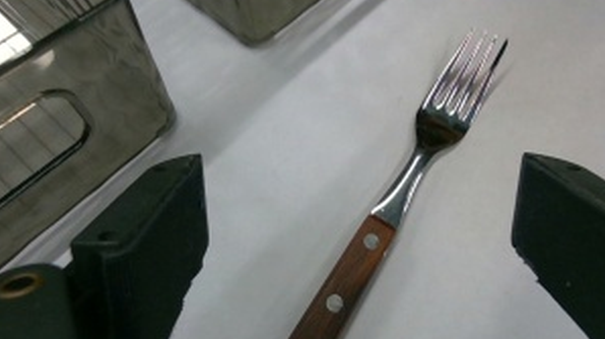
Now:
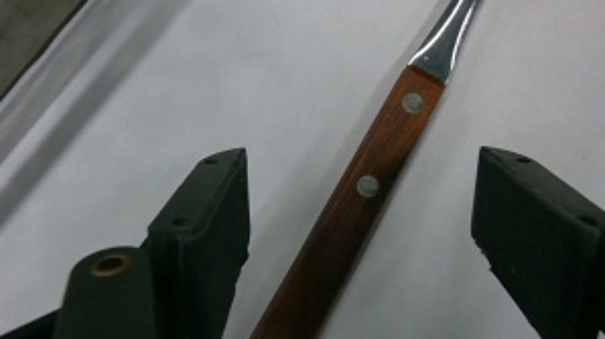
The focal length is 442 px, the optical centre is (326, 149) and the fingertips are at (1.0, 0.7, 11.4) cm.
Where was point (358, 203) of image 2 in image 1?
[326, 317]
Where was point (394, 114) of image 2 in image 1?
[357, 248]
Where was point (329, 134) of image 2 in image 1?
[308, 263]
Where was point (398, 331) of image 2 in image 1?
out of view
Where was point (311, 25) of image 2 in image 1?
[300, 182]
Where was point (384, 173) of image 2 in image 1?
[348, 294]
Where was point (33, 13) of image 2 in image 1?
[101, 158]
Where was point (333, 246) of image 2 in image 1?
out of view
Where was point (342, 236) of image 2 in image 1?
out of view
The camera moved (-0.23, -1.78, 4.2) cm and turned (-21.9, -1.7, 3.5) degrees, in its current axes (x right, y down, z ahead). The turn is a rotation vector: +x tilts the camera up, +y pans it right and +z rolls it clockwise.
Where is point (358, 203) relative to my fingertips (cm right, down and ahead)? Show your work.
Same point in image 1: (326, 317)
Lens distortion: small
Corrected for the turn = (326, 317) rotated by (21.9, 1.7, -3.5) degrees = (343, 140)
Shift in y = 140 - 203 = -63 px
Pixels from centre = 140 - 149 = -9 px
Depth = (focal length * move down - pixels from centre * move ahead) / shift = (442 * (-1.78) - (-9) * 4.2) / (-63) = (-786.76 - (-37.8)) / (-63) = -748.96 / (-63) = 11.9 cm
Right of the camera = (x - centre x) * depth / focal length = (358 - 326) * 11.9 / 442 = 0.9 cm
Down from the camera = (y - centre y) * depth / focal length = (203 - 149) * 11.9 / 442 = 1.5 cm
Offset = (right, down, depth) - fingertips = (0.9, 1.5, 11.9) - (1.0, 0.7, 11.4) = (-0.1, 0.8, 0.5) cm
Is that point where the fingertips would close? yes
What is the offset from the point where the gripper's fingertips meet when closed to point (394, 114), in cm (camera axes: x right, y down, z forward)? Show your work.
Same point in image 1: (357, 248)
Lens distortion: small
Corrected for the turn = (357, 248) rotated by (21.9, 1.7, -3.5) degrees = (371, 74)
Shift in y = 74 - 114 = -40 px
Pixels from centre = 74 - 149 = -75 px
Depth = (focal length * move down - pixels from centre * move ahead) / shift = (442 * (-1.78) - (-75) * 4.2) / (-40) = (-786.76 - (-315)) / (-40) = -471.76 / (-40) = 11.8 cm
Right of the camera = (x - centre x) * depth / focal length = (394 - 326) * 11.8 / 442 = 1.8 cm
Down from the camera = (y - centre y) * depth / focal length = (114 - 149) * 11.8 / 442 = -0.9 cm
Offset = (right, down, depth) - fingertips = (1.8, -0.9, 11.8) - (1.0, 0.7, 11.4) = (0.8, -1.6, 0.4) cm
Is that point where the fingertips would close? maybe
